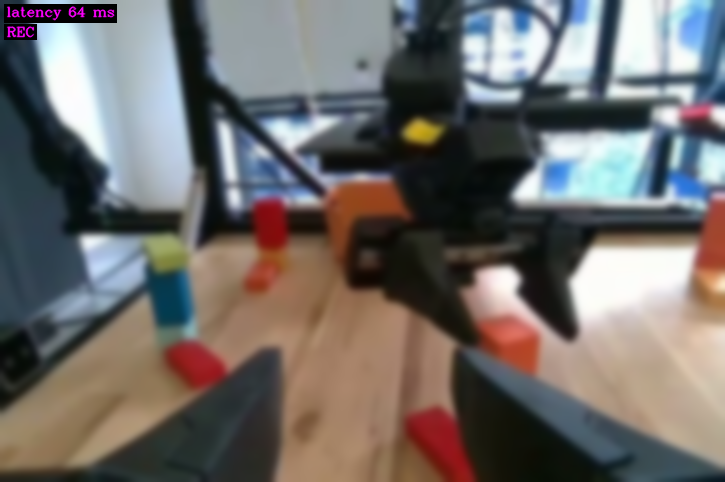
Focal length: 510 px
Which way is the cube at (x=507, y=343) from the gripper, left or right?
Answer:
Right, no doubt.
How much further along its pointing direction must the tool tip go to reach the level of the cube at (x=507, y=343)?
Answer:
Close to 6.7 inches.
